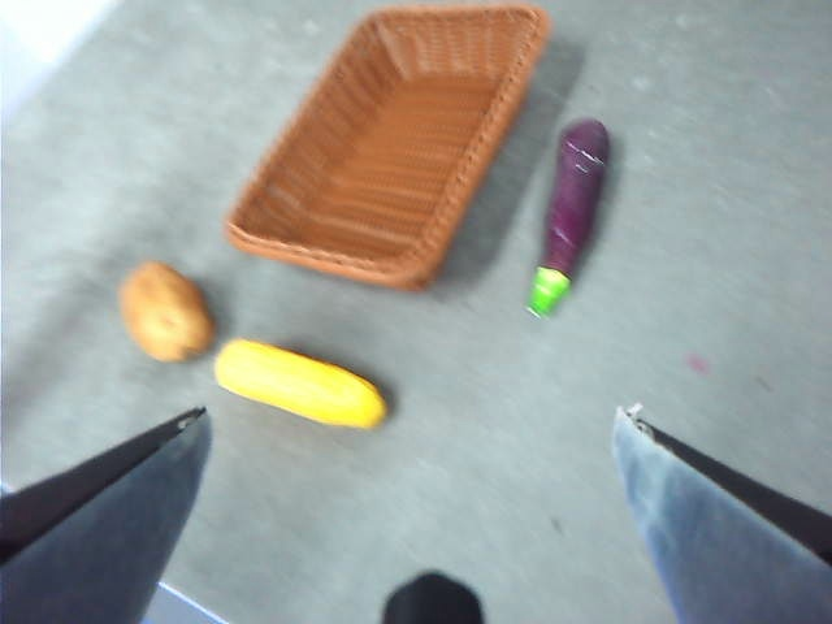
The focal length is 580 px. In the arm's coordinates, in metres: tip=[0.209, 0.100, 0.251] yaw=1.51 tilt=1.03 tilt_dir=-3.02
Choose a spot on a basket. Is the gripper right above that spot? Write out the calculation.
Basket: pixel (389, 267)
Going straight down, the gripper lands at: (543, 610)
Error right in the picture ≈ -0.074 m
Error up in the picture ≈ 0.200 m
Picture right, in the arm's axes = (cos(yaw), sin(yaw)) = (cos(1.51), sin(1.51)) = (0.061, 0.998)
Picture up, in the arm's axes = (-sin(yaw), cos(yaw)) = (-0.998, 0.061)
Move = error right × picture right + error up × picture up = -0.074 × (0.061, 0.998) + 0.200 × (-0.998, 0.061) = (-0.204, -0.062) m
Target = tip + move = (0.209, 0.100) + (-0.204, -0.062) = (0.005, 0.038) m
Length of the move = √((-0.204)² + (-0.062)²) = 0.213 m
Lined up (within 0.02 m)? 0.213 ≥ 0.02, so no
